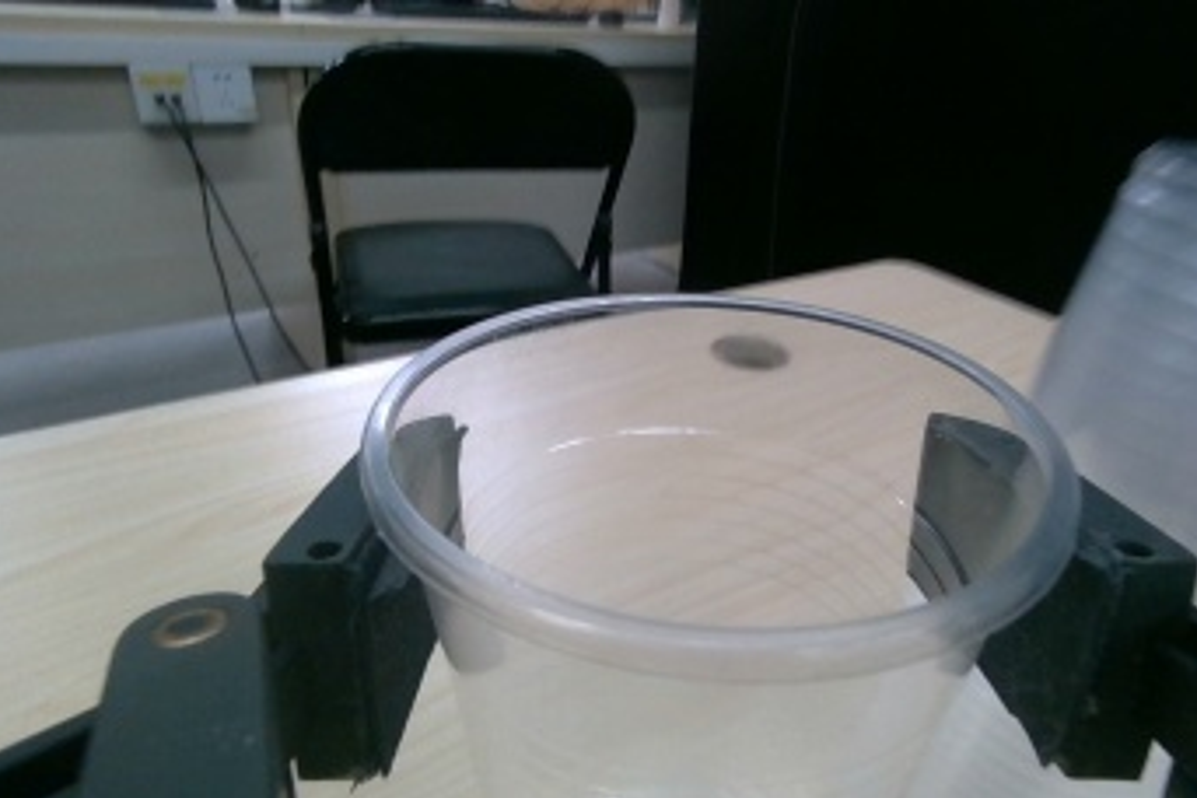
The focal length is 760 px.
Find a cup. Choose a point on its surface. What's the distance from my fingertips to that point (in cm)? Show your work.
Where the fingertips would meet: at (677, 470), depth ≈ 11.4 cm
Cup: at (708, 656), depth ≈ 5.7 cm
Ahead = object depth - fingertip depth = 5.7 - 11.4 = -5.7 cm
Right of the fingertips ≈ -0.2 cm
Down from the fingertips ≈ 1.0 cm
Total distance = √(ahead² + right² + down²) = √((-5.7)² + (-0.2)² + 1.0²) = 5.8 cm
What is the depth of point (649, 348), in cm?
13.0
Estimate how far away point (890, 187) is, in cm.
129.2
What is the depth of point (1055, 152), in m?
1.026
